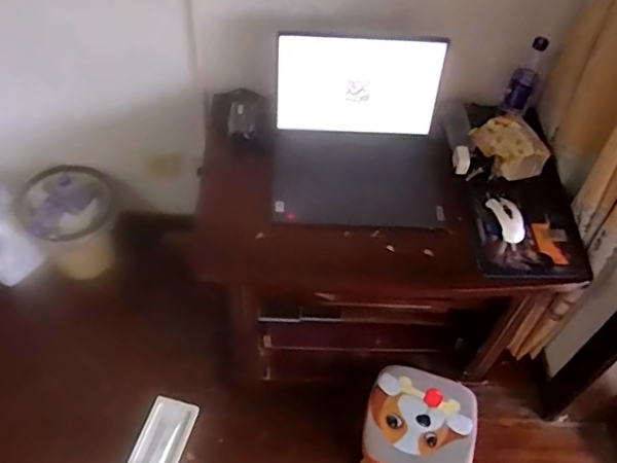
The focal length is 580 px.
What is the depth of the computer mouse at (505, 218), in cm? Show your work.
Opposite edges: (493, 197), (517, 244)
Physical span ≈ 10.7 cm
Span in the image = sqrt((517 - 493)^2 + (244 - 197)^2) = 53 px
Distance = focal length * physical span / span in the image = 580 * 10.7 / 53 = 117.1 cm
